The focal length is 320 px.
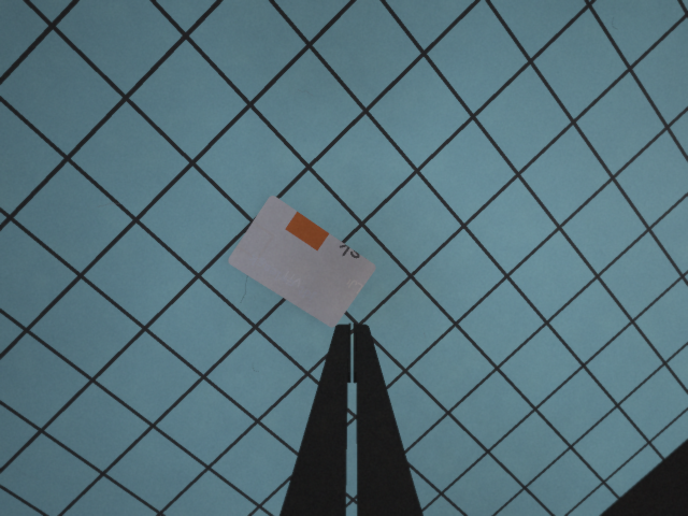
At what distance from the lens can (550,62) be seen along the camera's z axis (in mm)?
210

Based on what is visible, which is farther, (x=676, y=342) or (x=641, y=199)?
(x=676, y=342)

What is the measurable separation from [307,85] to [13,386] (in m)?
0.275

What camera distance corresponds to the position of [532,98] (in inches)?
8.36

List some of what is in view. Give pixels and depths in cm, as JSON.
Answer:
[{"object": "card", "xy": [301, 261], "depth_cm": 21.4}]

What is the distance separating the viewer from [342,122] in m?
0.203

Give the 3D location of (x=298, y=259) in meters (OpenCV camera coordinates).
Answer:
(-0.031, 0.001, 0.214)

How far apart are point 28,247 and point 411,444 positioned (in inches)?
11.60

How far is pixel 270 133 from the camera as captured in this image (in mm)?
200

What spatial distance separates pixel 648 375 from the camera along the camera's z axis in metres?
0.258

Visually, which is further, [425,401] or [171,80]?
[425,401]

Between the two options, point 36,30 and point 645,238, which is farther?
point 645,238

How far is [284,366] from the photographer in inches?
8.90

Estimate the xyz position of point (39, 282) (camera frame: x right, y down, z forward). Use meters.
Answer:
(-0.193, 0.015, 0.201)

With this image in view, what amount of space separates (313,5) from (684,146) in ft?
0.904

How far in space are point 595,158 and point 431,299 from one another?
0.151 metres

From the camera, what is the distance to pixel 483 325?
0.236 metres

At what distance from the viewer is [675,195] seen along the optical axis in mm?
234
